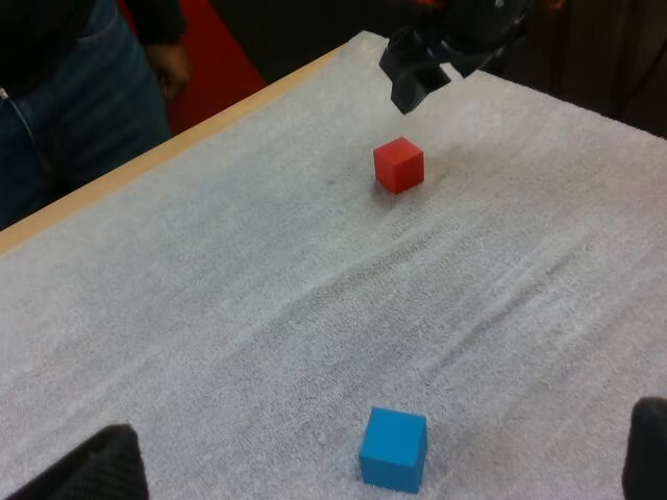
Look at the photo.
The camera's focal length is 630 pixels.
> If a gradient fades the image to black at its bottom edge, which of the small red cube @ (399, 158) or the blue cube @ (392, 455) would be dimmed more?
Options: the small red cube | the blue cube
the blue cube
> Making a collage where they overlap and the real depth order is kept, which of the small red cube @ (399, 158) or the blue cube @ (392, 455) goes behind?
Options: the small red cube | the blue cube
the small red cube
